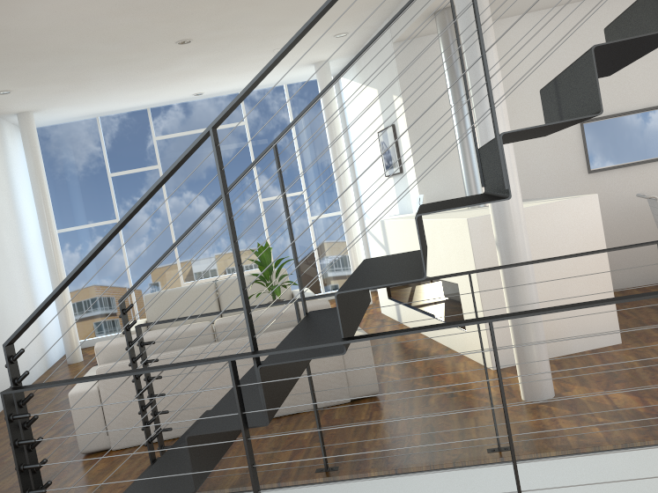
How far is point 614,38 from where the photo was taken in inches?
107

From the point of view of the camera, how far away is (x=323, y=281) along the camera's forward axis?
868 centimetres

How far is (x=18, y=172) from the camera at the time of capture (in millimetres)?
7475

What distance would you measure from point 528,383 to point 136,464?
1882 millimetres

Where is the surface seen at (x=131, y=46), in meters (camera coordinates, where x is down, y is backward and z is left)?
(-1.42, -5.47, 1.40)

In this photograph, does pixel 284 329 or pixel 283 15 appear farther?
pixel 283 15

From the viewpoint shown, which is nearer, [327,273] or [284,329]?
[284,329]

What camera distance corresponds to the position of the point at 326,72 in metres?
7.54

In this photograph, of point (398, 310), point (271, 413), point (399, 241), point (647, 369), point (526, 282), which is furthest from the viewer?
point (398, 310)

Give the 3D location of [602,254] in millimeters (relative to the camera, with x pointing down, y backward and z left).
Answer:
(47, -4403, -1500)

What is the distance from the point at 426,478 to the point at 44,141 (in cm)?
648

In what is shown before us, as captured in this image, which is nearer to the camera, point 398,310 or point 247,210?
point 398,310

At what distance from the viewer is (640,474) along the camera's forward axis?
293cm

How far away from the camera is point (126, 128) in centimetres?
830

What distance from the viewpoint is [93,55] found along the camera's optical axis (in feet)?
18.0

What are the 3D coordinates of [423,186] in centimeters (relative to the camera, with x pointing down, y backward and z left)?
(-48, -626, -74)

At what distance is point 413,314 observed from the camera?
231 inches

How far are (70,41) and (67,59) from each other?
18.9 inches

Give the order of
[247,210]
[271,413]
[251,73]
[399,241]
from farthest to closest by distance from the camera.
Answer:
[247,210]
[251,73]
[399,241]
[271,413]

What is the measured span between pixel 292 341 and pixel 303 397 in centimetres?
175

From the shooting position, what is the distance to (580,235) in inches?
172

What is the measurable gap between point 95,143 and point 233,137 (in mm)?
1484

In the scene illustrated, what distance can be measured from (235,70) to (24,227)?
2504 millimetres
